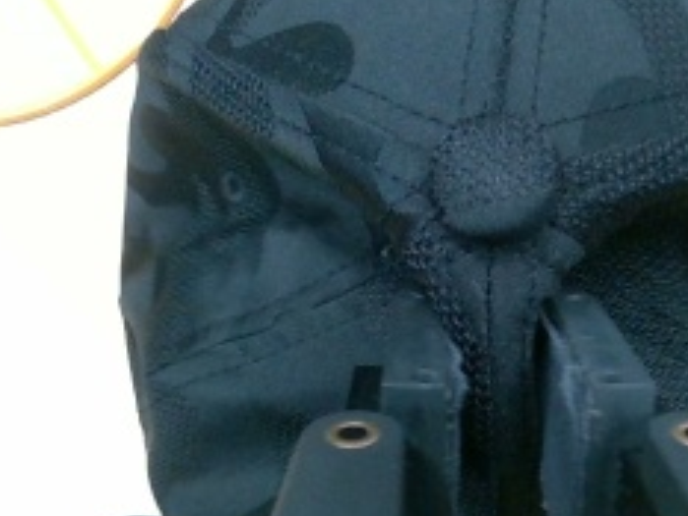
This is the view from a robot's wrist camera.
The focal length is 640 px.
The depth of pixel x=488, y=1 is 0.107 m.
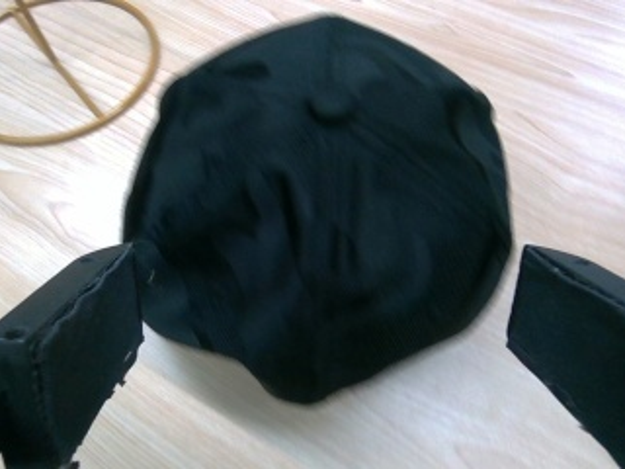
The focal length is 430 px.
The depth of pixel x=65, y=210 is 0.265 m.
